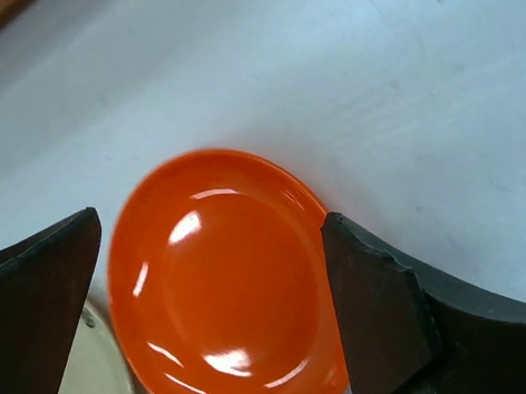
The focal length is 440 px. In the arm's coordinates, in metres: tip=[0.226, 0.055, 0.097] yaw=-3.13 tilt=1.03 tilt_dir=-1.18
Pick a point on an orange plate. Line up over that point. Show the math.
Orange plate: at (224, 321)
Spot straight below the gripper: (293, 214)
Gap right in the picture ≈ -0.043 m
Gap up in the picture ≈ -0.060 m
Picture right, in the arm's axes = (cos(yaw), sin(yaw)) = (cos(-3.13), sin(-3.13)) = (-1.000, -0.012)
Picture up, in the arm's axes = (-sin(yaw), cos(yaw)) = (0.012, -1.000)
Move = gap right · picture right + gap up · picture up = -0.043 · (-1.000, -0.012) + (-0.060) · (0.012, -1.000) = (0.042, 0.061) m
Goal = tip + move = (0.226, 0.055) + (0.042, 0.061) = (0.268, 0.116) m
Length of the move = √(0.042² + 0.061²) = 0.074 m
Lined up before moving (within 0.02 m)? 0.074 ≥ 0.02, so no
